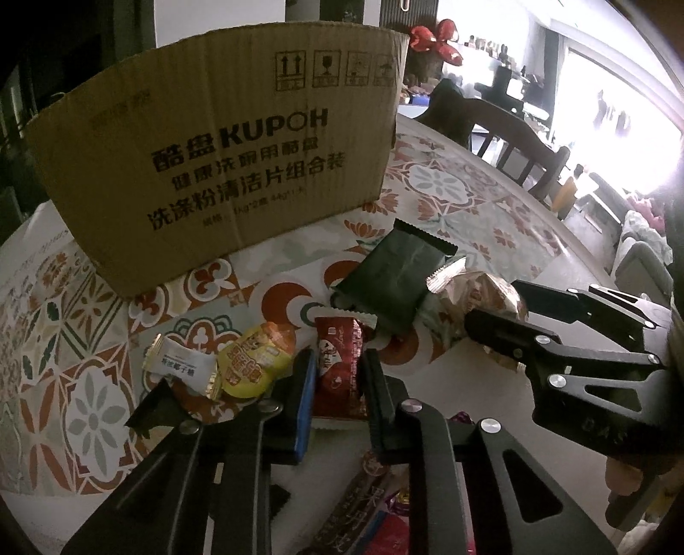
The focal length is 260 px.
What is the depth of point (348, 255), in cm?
18.5
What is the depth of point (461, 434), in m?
0.065
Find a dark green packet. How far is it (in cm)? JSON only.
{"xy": [385, 286], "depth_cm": 15.7}
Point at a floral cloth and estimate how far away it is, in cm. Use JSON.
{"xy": [445, 191], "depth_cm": 24.9}
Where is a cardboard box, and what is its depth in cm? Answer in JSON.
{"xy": [214, 143], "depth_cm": 11.0}
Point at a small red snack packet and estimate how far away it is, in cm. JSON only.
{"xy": [340, 336], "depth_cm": 12.5}
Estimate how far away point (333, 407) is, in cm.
10.4
